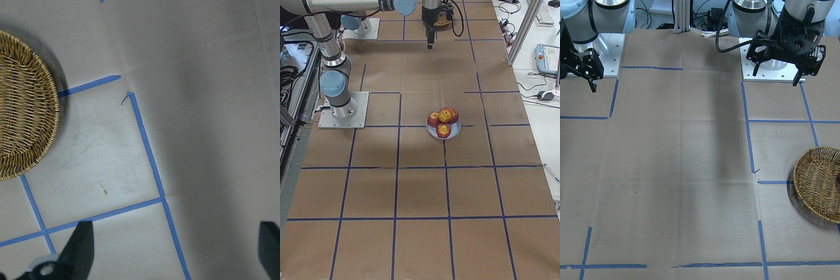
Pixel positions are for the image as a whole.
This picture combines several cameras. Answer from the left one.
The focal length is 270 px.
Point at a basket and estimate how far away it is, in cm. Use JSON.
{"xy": [7, 99], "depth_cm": 45.9}
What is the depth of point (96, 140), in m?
0.48
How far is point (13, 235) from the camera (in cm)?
51.2
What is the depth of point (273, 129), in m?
0.48
